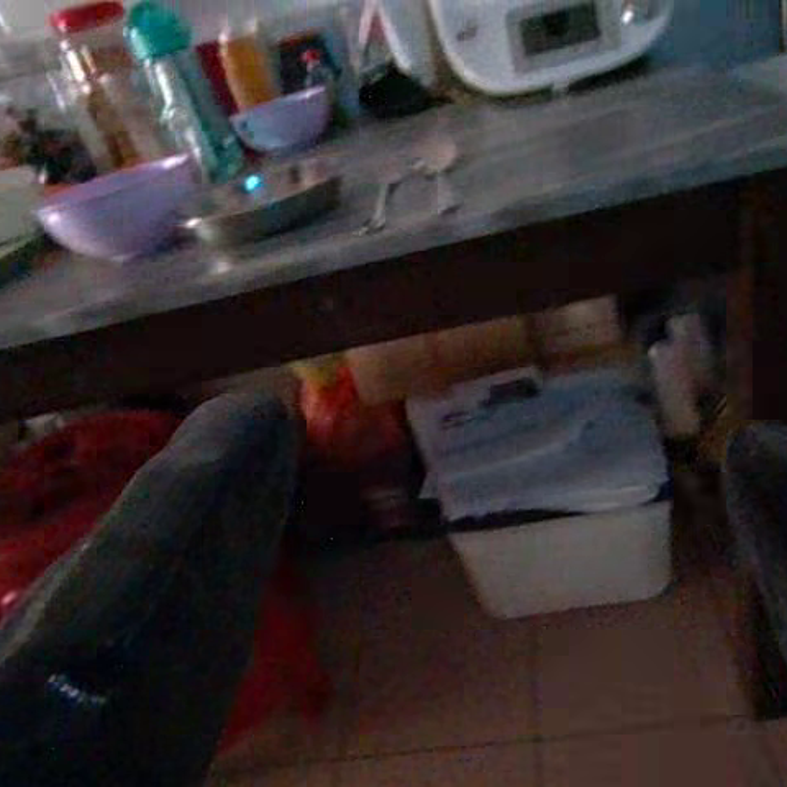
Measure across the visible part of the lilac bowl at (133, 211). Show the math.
True size ≈ 12.8 cm
Endpoints: (54, 238), (194, 191)
Apparent size = √((194 − 54)² + (238 − 191)²) = 148 px
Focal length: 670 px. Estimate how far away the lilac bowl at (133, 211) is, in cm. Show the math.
Depth = focal length × true size / apparent size = 670 × 12.8 / 148 = 57.9 cm
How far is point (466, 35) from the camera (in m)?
0.806
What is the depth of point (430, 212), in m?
0.497
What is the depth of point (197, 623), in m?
0.067
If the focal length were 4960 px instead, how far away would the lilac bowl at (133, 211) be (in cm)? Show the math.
Depth = focal length × true size / apparent size = 4960 × 12.8 / 148 = 429.0 cm
